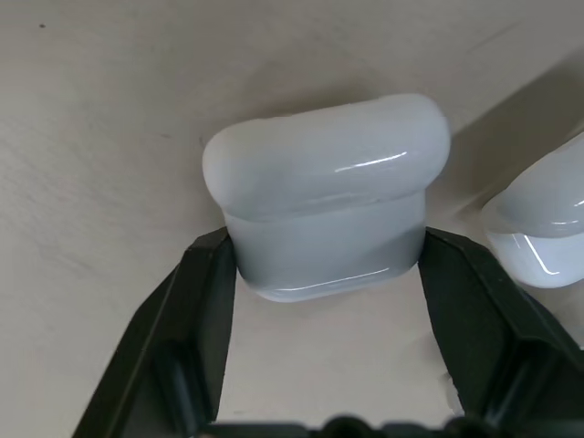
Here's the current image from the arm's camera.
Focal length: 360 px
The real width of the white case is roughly 4.6 cm.
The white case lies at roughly 8.1 cm from the camera.
